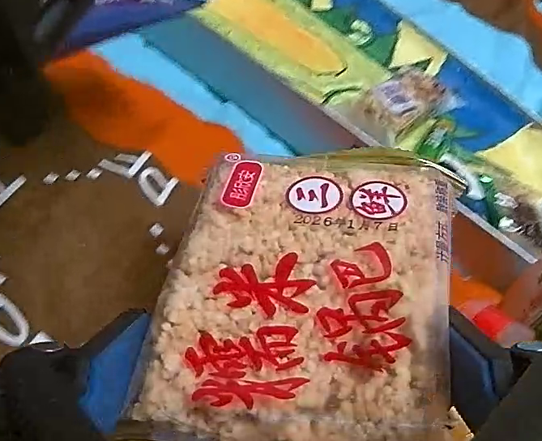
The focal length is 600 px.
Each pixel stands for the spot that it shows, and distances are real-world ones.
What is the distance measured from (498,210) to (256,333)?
312mm

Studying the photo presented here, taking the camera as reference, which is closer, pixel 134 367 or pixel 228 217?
pixel 134 367

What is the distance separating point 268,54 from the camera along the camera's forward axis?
16.89 inches

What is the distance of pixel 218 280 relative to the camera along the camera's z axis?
0.435 feet

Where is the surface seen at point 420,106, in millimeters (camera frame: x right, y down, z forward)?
(103, -78, 405)

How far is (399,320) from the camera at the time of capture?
0.403 feet

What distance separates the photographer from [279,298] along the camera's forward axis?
0.423 feet

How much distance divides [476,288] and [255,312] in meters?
0.23

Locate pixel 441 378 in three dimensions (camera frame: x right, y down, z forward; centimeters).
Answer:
(3.3, 3.1, 11.2)

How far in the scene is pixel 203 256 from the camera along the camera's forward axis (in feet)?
0.45

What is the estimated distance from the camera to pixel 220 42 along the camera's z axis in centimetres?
34.5

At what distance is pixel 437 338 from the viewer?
0.389ft

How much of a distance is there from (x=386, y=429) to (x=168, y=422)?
41 mm

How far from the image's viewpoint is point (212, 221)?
14.4 centimetres

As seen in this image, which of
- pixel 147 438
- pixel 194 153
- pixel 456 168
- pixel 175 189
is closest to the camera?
pixel 147 438

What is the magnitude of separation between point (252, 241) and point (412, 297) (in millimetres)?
39

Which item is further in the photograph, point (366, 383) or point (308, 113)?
point (308, 113)

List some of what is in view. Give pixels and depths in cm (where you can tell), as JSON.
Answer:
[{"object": "rice-cake pack", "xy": [309, 304], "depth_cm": 12.8}, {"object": "box", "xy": [366, 67]}]
